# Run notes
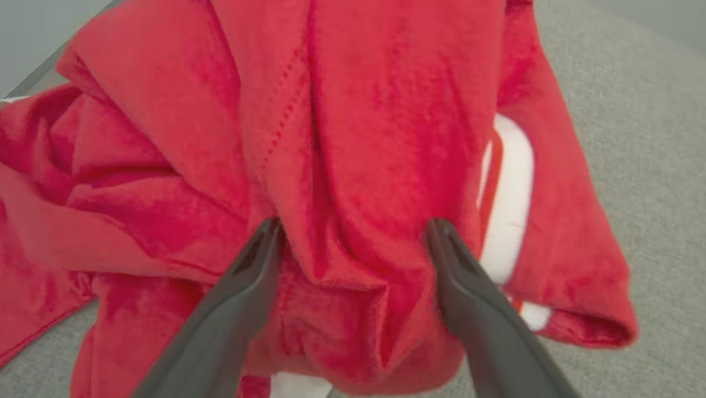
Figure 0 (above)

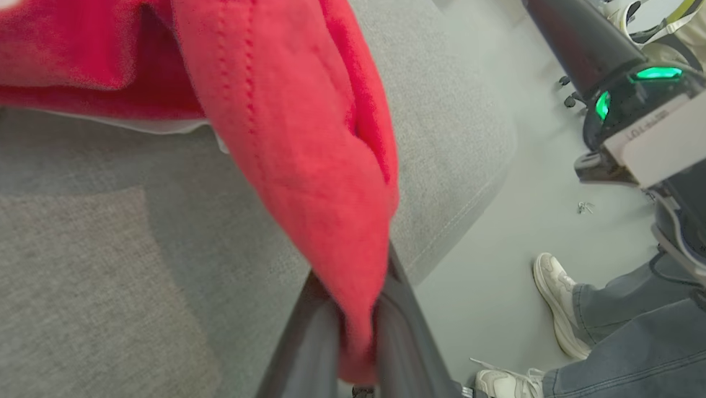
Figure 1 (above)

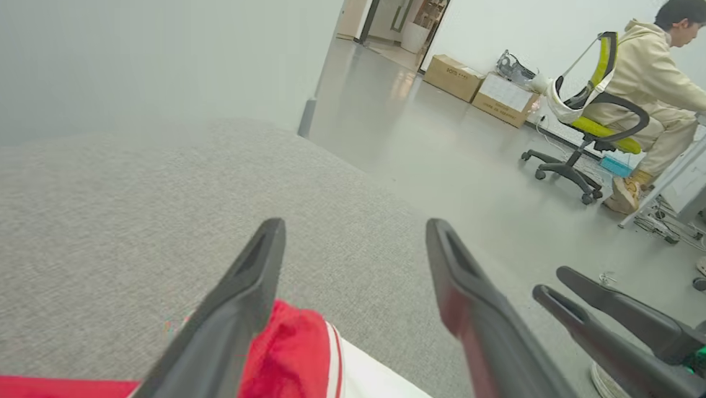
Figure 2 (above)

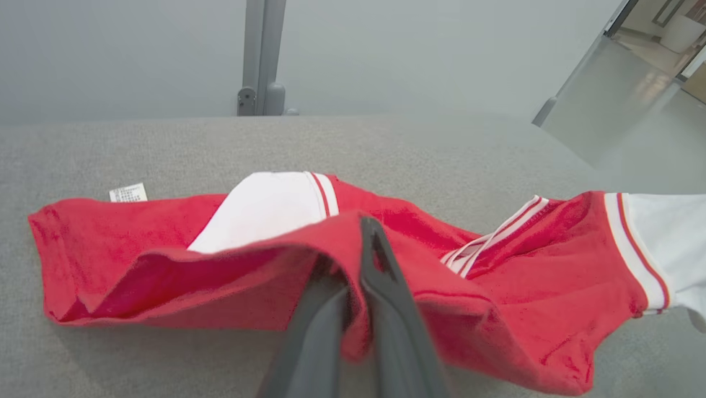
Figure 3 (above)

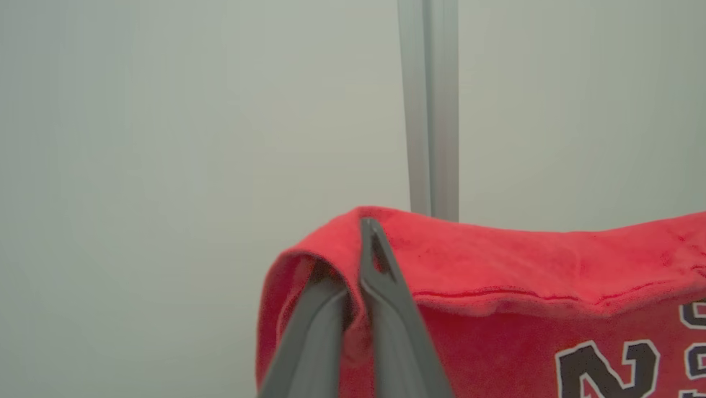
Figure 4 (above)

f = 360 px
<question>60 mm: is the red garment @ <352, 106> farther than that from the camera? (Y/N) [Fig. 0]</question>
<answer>Y</answer>
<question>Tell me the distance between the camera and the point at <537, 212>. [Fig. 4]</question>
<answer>504 mm</answer>
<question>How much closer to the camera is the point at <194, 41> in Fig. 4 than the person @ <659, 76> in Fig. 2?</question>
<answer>1478 mm</answer>
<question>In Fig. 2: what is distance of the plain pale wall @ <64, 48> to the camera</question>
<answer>523 mm</answer>
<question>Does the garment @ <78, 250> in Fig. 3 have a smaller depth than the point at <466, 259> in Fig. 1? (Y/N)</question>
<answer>Y</answer>
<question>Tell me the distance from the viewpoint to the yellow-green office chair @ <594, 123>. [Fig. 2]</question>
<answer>2035 mm</answer>
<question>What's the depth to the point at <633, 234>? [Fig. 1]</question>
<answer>1730 mm</answer>
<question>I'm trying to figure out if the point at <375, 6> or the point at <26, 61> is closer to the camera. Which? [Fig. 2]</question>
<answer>the point at <26, 61></answer>
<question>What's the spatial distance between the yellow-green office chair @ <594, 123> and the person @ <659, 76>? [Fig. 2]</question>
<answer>363 mm</answer>
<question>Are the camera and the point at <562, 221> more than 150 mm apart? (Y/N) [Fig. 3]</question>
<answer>Y</answer>
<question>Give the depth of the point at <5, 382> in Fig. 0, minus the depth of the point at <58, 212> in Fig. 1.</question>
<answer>23 mm</answer>
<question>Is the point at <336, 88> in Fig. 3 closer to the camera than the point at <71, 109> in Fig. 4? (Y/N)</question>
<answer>N</answer>
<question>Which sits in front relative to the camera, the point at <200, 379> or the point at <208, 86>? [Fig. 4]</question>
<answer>the point at <208, 86></answer>
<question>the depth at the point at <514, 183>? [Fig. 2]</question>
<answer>2102 mm</answer>
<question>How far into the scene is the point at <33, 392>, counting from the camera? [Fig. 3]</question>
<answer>174 mm</answer>
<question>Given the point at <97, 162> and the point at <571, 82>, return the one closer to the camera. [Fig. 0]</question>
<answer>the point at <97, 162></answer>
